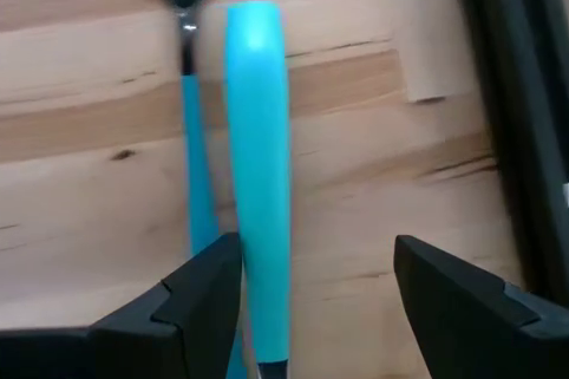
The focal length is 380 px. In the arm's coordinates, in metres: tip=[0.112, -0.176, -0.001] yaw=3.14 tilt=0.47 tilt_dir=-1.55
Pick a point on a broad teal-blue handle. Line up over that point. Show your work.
Broad teal-blue handle: pixel (260, 226)
Spot straight below the gripper: (325, 244)
Offset right in the image: about -0.020 m
Offset up in the image: about 0.006 m
Image right, in the arm's axes = (cos(yaw), sin(yaw)) = (cos(3.14), sin(3.14)) = (-1.000, 0.002)
Image up, in the arm's axes = (-sin(yaw), cos(yaw)) = (-0.002, -1.000)
Move = offset right * image right + offset up * image up = -0.020 * (-1.000, 0.002) + 0.006 * (-0.002, -1.000) = (0.020, -0.006) m
Goal = tip + move = (0.112, -0.176) + (0.020, -0.006) = (0.132, -0.182) m
Distance to move = sqrt(0.020^2 + (-0.006)^2) = 0.021 m
Lined up to begin with (within 0.02 m)? 0.021 >= 0.02, so no
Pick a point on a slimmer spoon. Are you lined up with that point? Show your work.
Slimmer spoon: pixel (190, 89)
Spot straight below the gripper: (325, 244)
Offset right in the image: about -0.044 m
Offset up in the image: about 0.051 m
Image right, in the arm's axes = (cos(yaw), sin(yaw)) = (cos(3.14), sin(3.14)) = (-1.000, 0.002)
Image up, in the arm's axes = (-sin(yaw), cos(yaw)) = (-0.002, -1.000)
Move = offset right * image right + offset up * image up = -0.044 * (-1.000, 0.002) + 0.051 * (-0.002, -1.000) = (0.044, -0.051) m
Goal = tip + move = (0.112, -0.176) + (0.044, -0.051) = (0.156, -0.227) m
Distance to move = sqrt(0.044^2 + (-0.051)^2) = 0.067 m
Lined up (within 0.02 m)? 0.067 >= 0.02, so no
